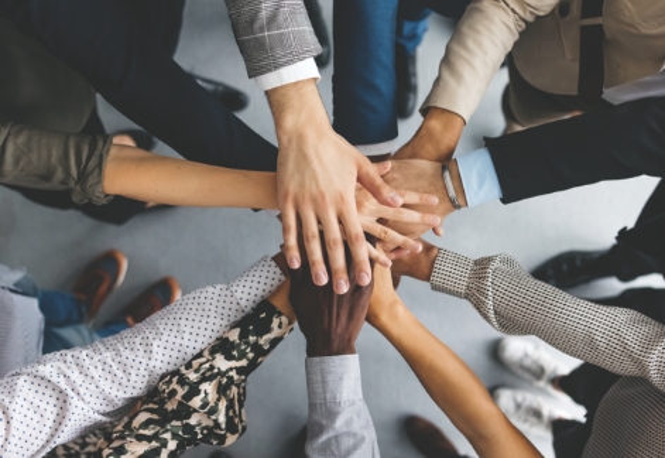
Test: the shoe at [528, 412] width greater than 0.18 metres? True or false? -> False
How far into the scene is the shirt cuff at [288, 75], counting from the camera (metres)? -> 1.07 metres or so.
